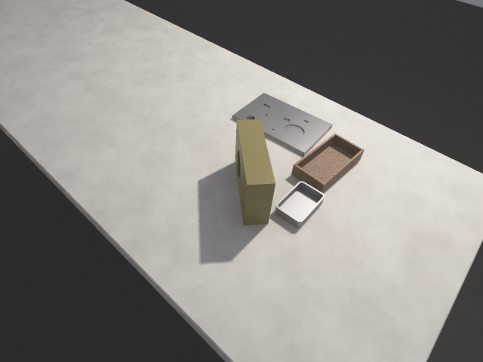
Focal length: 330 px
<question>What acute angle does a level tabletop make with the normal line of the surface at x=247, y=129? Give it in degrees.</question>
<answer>90 degrees</answer>
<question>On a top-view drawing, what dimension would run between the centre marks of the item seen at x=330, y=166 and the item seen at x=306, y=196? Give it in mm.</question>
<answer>124 millimetres</answer>
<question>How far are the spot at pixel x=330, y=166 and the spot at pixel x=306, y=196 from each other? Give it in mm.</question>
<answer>99 millimetres</answer>
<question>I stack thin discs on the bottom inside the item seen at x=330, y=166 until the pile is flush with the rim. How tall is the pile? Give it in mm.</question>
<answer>24 millimetres</answer>
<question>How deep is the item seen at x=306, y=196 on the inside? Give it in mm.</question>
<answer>16 millimetres</answer>
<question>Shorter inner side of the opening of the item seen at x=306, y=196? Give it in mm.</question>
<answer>48 millimetres</answer>
